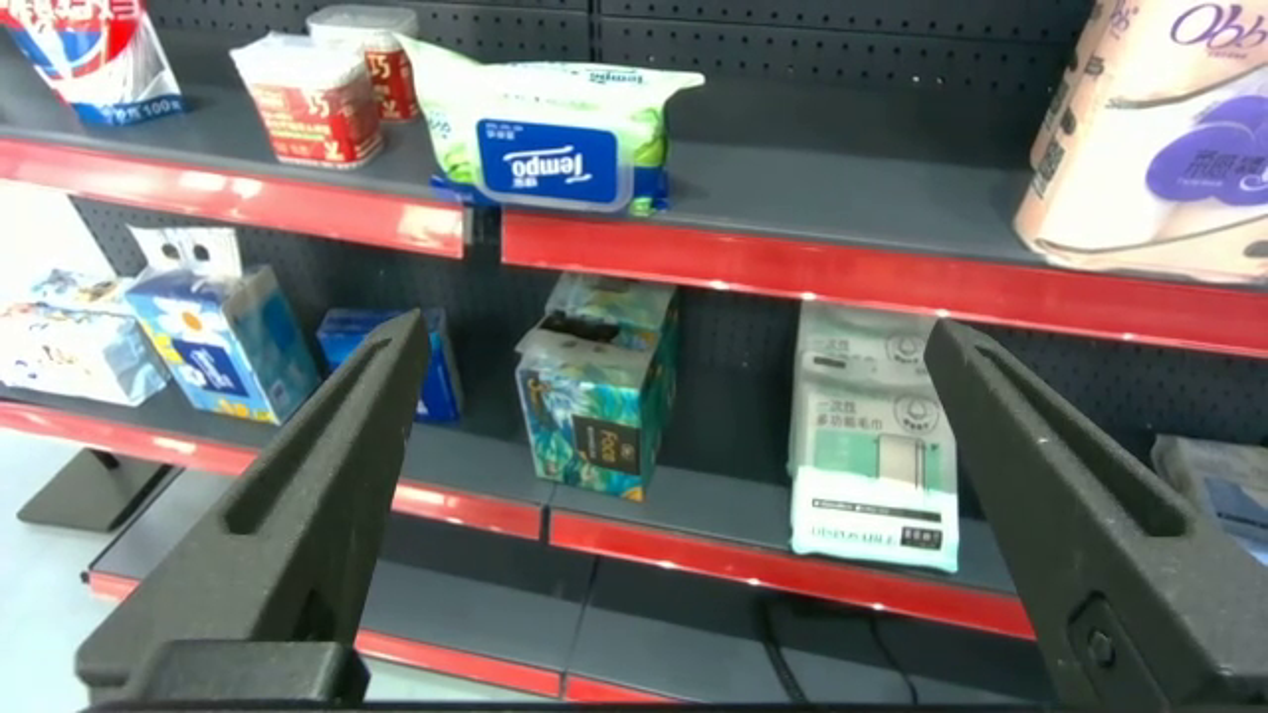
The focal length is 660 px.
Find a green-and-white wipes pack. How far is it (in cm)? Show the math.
Location: (547, 127)
Opposite edges: (532, 204), (550, 62)
Span in the image = √((550 − 532)² + (204 − 62)²) = 143 px
Actual span ≈ 9.2 cm
Depth = focal length × actual span ÷ span in the image = 660 × 9.2 ÷ 143 = 42.5 cm
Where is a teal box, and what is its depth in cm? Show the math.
Location: (218, 319)
Opposite edges: (173, 371), (288, 305)
Span in the image = √((288 − 173)² + (371 − 305)²) = 133 px
Actual span ≈ 15.3 cm
Depth = focal length × actual span ÷ span in the image = 660 × 15.3 ÷ 133 = 75.9 cm
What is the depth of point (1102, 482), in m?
0.087
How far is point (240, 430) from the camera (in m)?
0.796
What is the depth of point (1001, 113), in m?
0.610
